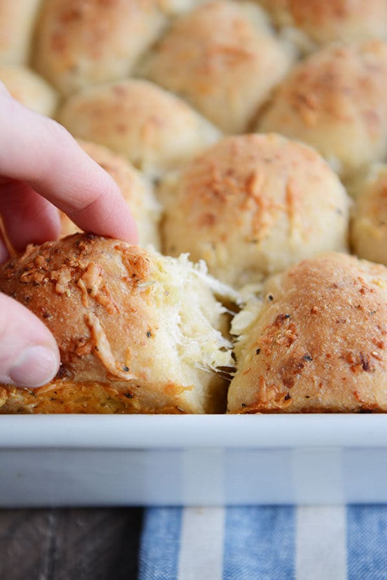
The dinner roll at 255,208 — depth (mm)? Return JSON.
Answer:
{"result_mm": 321}
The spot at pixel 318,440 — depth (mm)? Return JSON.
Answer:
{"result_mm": 262}
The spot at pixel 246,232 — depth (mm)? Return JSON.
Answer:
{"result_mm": 318}
